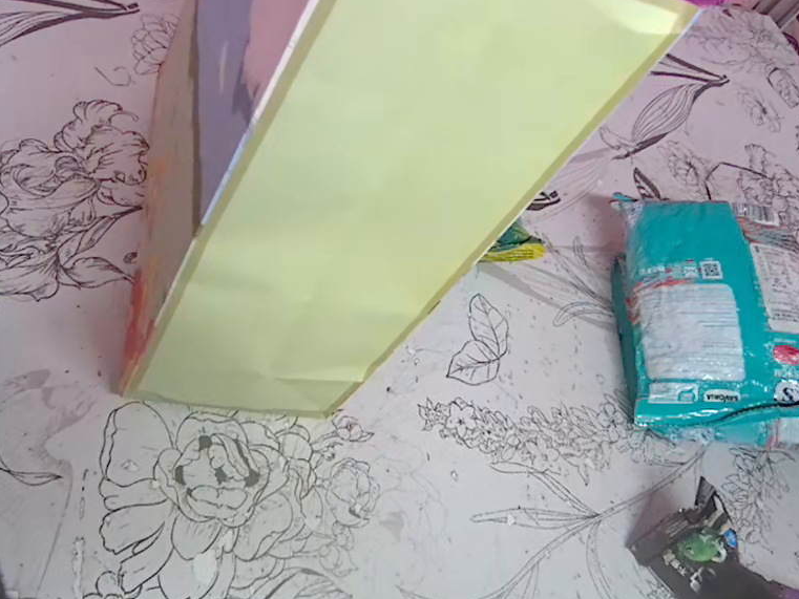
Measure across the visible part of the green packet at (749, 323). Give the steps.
Physical span: about 14.2 cm
Endpoints: (741, 443), (757, 220)
Apparent span = sqrt((757 - 741)^2 + (443 - 220)^2) = 224 px
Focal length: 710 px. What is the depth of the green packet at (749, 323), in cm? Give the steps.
Distance = focal length * physical span / apparent span = 710 * 14.2 / 224 = 45.0 cm
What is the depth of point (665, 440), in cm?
45.3
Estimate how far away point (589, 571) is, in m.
0.38
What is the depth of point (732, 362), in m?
0.44
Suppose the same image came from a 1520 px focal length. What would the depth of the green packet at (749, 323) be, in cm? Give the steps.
Distance = focal length * physical span / apparent span = 1520 * 14.2 / 224 = 96.4 cm
